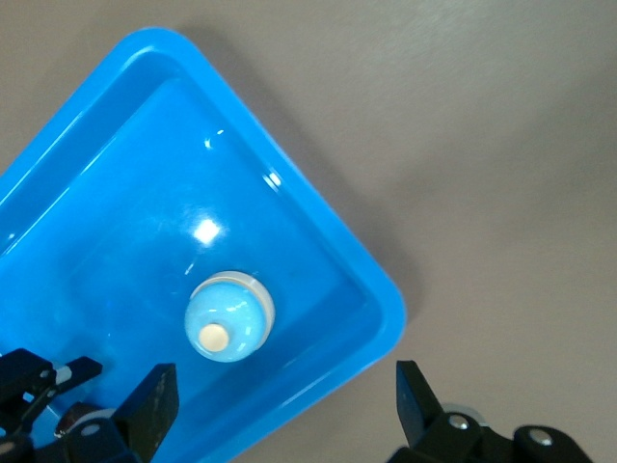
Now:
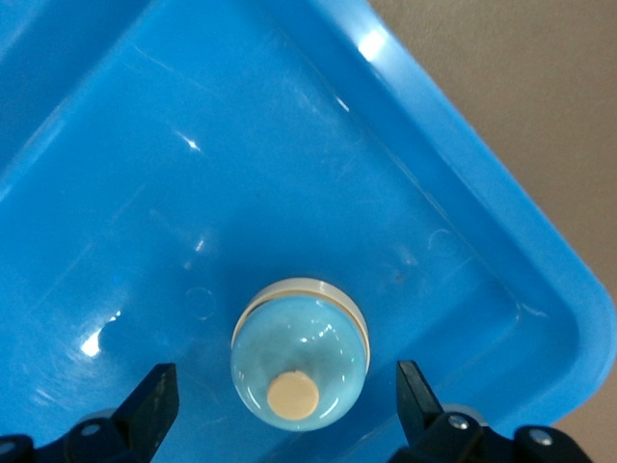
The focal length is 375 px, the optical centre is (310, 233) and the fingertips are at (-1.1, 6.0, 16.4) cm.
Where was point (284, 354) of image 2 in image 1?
[210, 315]
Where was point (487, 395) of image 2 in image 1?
[342, 348]
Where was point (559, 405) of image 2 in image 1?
[378, 352]
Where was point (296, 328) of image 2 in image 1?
[218, 300]
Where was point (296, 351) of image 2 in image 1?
[217, 313]
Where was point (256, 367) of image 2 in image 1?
[194, 322]
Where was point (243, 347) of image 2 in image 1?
[189, 310]
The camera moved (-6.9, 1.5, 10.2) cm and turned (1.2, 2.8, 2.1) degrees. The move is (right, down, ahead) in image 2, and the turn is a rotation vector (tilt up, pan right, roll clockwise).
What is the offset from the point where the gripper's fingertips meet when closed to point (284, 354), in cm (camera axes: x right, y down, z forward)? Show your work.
Match in image 1: (210, 315)
Lens distortion: small
With the camera's turn undone = (210, 315) rotated by (-1.2, -2.8, -2.1) degrees = (193, 329)
Disparity in x = 193 - 284 = -91 px
Pixels from centre = 193 - 310 = -117 px
Depth = (focal length × move right - pixels from centre × move ahead) / disparity = (375 × (-6.9) - (-117) × 10.2) / (-91) = (-2587.5 - (-1193.4)) / (-91) = -1394.1 / (-91) = 15.3 cm
Right of the camera = (x - centre x) × depth / focal length = (284 - 310) × 15.3 / 375 = -1.1 cm
Down from the camera = (y - centre y) × depth / focal length = (354 - 233) × 15.3 / 375 = 4.9 cm
From the fingertips = (right, down, depth) - fingertips = (-1.1, 4.9, 15.3) - (-1.1, 6.0, 16.4) = (0.0, -1.1, -1.1) cm
Between the fingers? maybe
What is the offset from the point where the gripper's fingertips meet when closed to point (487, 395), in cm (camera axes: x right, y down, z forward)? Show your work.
Match in image 1: (342, 348)
Lens distortion: small
With the camera's turn undone = (342, 348) rotated by (-1.2, -2.8, -2.1) degrees = (328, 355)
Disparity in x = 328 - 487 = -159 px
Pixels from centre = 328 - 310 = 18 px
Depth = (focal length × move right - pixels from centre × move ahead) / disparity = (375 × (-6.9) - 18 × 10.2) / (-159) = (-2587.5 - 183.6) / (-159) = -2771.1 / (-159) = 17.4 cm
Right of the camera ≈ 8.3 cm
Down from the camera ≈ 7.7 cm
From the fingertips = (right, down, depth) - fingertips = (8.3, 7.7, 17.4) - (-1.1, 6.0, 16.4) = (9.4, 1.7, 1.0) cm
Between the fingers? no
